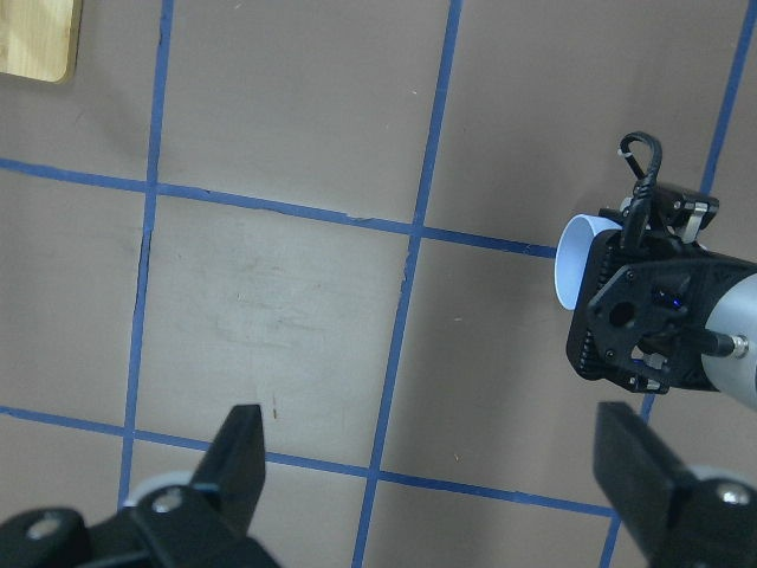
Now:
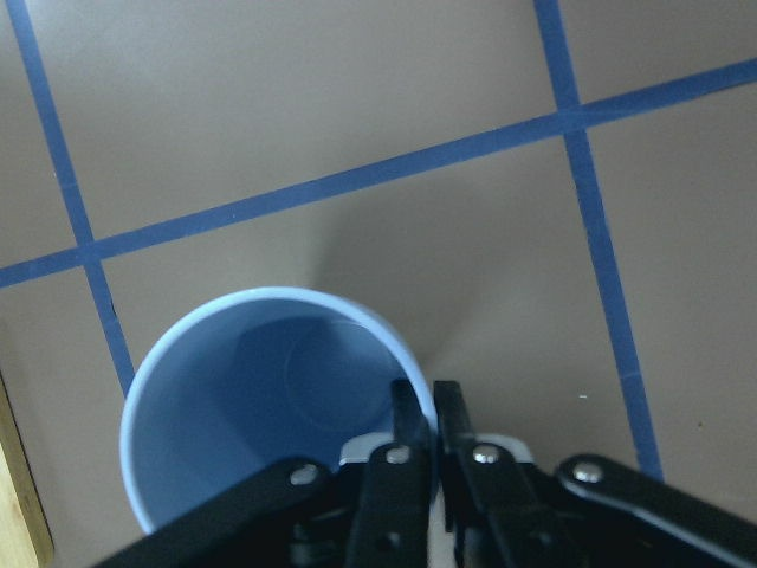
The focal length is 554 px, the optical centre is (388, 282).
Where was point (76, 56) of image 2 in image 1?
out of view
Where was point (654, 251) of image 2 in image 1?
[477, 29]
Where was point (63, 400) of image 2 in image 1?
out of view
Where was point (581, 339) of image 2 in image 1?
[425, 61]
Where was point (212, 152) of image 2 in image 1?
out of view
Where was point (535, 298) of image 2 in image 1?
[411, 30]
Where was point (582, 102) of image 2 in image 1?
out of view
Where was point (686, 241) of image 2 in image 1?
[493, 31]
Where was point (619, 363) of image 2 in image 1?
[438, 82]
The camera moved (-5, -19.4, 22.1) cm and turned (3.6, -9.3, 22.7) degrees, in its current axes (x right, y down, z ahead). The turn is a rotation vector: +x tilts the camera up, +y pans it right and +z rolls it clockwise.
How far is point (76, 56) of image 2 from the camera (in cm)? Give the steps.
Match in image 1: out of view, so can't triangulate
Depth: about 26.1 cm
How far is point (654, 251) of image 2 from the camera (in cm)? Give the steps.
Match in image 1: (477, 29)
Lens distortion: small
Corrected for the turn = (477, 29) rotated by (-3.6, 9.3, -22.7) degrees = (467, 32)
Disparity in y = 32 - 251 = -219 px
Pixels from centre = 32 - 282 = -250 px
Depth = (focal length * move down - pixels from centre * move ahead) / disparity = (554 * (-19.4) - (-250) * 22.1) / (-219) = (-10747.6 - (-5525)) / (-219) = -5222.6 / (-219) = 23.8 cm
